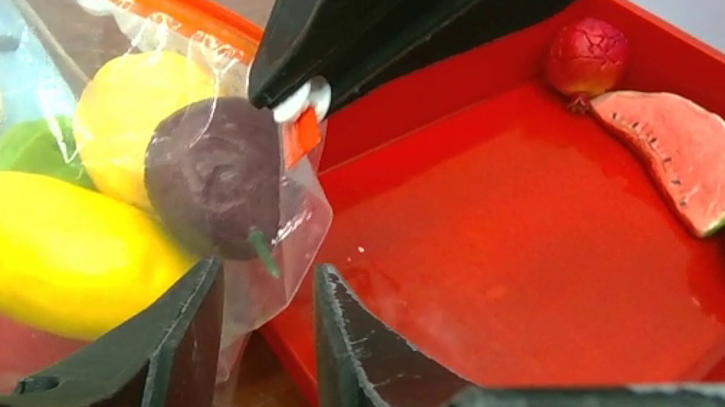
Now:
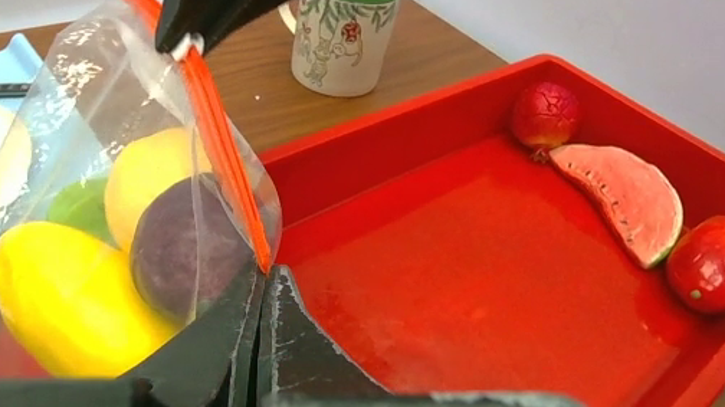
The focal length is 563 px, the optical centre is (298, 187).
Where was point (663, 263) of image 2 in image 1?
[723, 232]
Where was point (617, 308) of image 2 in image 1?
[665, 284]
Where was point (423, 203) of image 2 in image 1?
[439, 162]
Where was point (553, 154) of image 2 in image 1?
[594, 103]
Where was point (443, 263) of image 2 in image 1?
[459, 232]
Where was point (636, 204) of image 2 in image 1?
[693, 162]
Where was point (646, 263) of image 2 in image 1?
[702, 231]
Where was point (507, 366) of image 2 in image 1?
[528, 352]
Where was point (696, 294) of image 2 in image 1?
out of view
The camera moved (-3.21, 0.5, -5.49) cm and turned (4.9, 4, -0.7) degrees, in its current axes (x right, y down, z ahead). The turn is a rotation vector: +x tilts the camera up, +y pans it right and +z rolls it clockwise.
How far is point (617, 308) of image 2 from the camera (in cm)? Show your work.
In image 1: (665, 284)
Lens distortion: small
With the camera's turn undone = (665, 284) rotated by (-4.9, -4, 0.7) degrees = (616, 333)
Disparity in y = 333 − 308 = 25 px
Pixels from centre = 333 − 187 = 146 px
Depth = (focal length × move down − pixels from centre × move ahead) / disparity = (563 × 0.5 − 146 × (-5.49)) / 25 = (281.5 − (-801.54)) / 25 = 1083.04 / 25 = 43.3 cm
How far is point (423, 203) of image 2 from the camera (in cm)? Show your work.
In image 1: (439, 162)
Lens distortion: small
With the camera's turn undone = (439, 162) rotated by (-4.9, -4, 0.7) degrees = (398, 212)
Disparity in x = 398 − 423 = -25 px
Pixels from centre = 398 − 298 = 100 px
Depth = (focal length × move right − pixels from centre × move ahead) / disparity = (563 × (-3.21) − 100 × (-5.49)) / (-25) = (-1807.23 − (-549)) / (-25) = -1258.23 / (-25) = 50.3 cm
